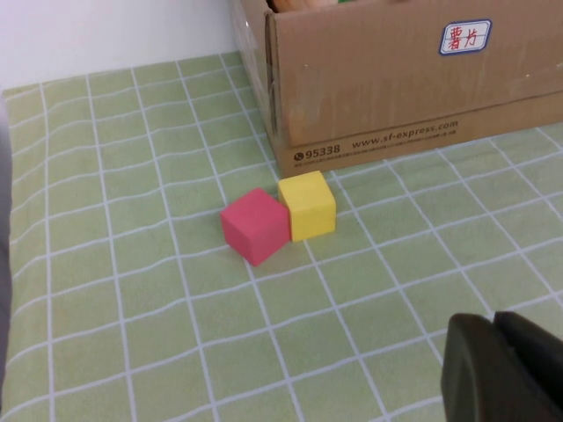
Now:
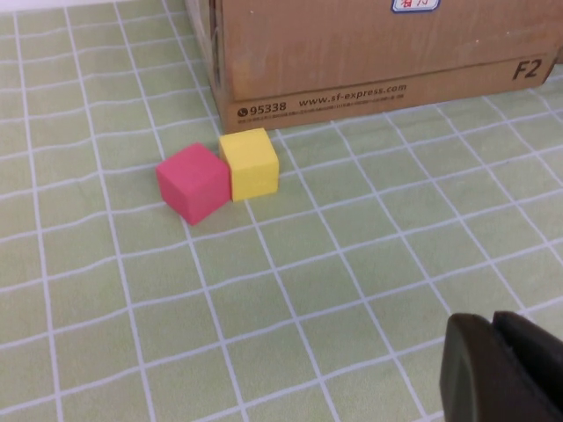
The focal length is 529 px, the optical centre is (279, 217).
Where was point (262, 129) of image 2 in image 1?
[318, 172]
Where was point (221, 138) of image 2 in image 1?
[279, 182]
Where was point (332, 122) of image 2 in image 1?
[385, 161]
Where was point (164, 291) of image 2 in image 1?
[231, 330]
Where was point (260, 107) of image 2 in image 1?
[315, 151]
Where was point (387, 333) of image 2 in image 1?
hidden
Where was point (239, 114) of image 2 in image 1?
[295, 158]
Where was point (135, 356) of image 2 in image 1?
[207, 394]
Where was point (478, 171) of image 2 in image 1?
[536, 203]
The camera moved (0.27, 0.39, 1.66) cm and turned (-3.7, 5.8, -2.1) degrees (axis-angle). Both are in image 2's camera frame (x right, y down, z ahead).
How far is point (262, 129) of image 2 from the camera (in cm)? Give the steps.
Match in image 1: (318, 172)
Lens distortion: small
With the camera's turn undone = (318, 172) rotated by (3.7, -5.8, 2.1) degrees = (267, 138)
Shift in y = 138 − 129 = 9 px, too small to triangulate
Depth ≈ 39.9 cm
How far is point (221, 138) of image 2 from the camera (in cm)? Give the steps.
Match in image 1: (279, 182)
Lens distortion: small
With the camera's turn undone = (279, 182) rotated by (3.7, -5.8, 2.1) degrees = (227, 146)
Shift in y = 146 − 138 = 8 px, too small to triangulate
Depth ≈ 39.2 cm
